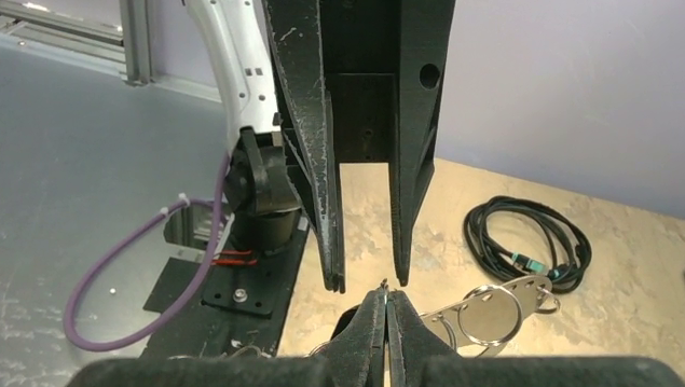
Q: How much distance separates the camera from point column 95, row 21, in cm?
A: 83.8 cm
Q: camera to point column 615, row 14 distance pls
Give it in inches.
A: 23.7 in
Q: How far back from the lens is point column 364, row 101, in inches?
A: 8.3 in
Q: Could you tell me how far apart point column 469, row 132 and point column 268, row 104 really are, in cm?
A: 39.1 cm
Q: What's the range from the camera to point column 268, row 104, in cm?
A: 45.9 cm
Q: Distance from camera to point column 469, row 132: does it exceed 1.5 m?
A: no
